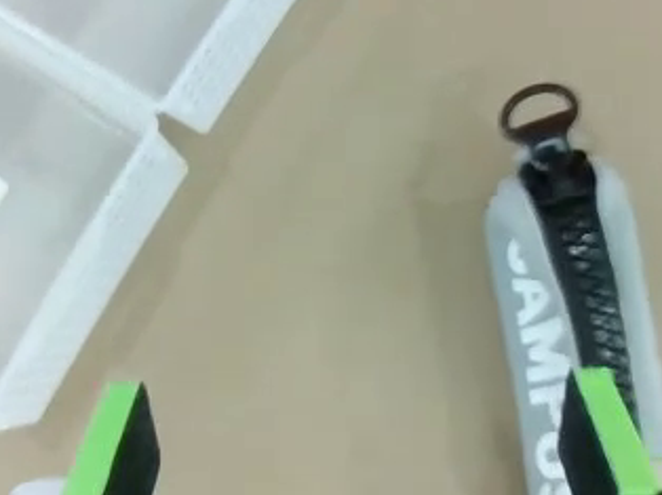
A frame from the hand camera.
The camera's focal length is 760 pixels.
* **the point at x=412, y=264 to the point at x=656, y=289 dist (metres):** 0.137
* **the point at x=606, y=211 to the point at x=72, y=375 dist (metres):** 0.330
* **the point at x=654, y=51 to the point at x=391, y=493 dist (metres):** 0.296
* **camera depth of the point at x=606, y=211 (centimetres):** 37.0
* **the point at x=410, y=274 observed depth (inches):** 16.8
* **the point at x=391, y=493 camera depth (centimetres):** 40.7
